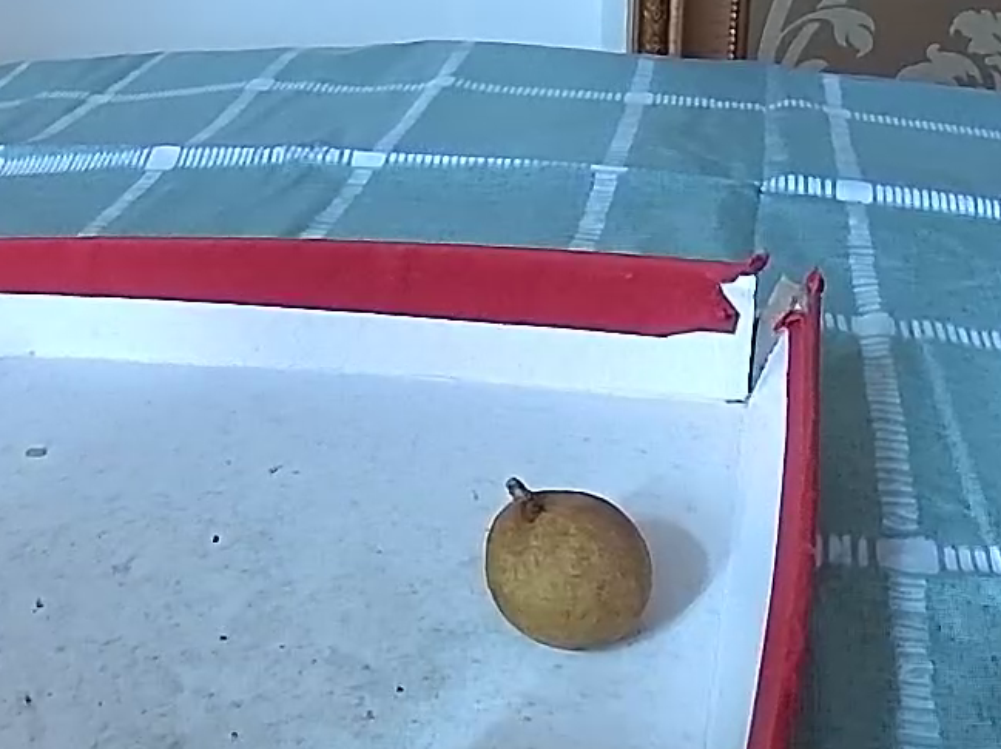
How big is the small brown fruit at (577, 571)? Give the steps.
Physical size ~ 2.9 cm
Opposite edges: (487, 553), (651, 586)
Apparent size = sqrt((651 - 487)**2 + (586 - 553)**2) = 167 px
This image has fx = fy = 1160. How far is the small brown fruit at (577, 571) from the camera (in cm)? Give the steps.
Distance from the camera = focal length * physical size / apparent size = 1160 * 2.9 / 167 = 20.1 cm
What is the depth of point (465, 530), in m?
0.234
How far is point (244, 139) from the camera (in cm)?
43.3
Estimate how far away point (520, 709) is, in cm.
19.6
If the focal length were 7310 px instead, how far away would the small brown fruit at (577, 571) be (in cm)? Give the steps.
Distance from the camera = focal length * physical size / apparent size = 7310 * 2.9 / 167 = 126.9 cm
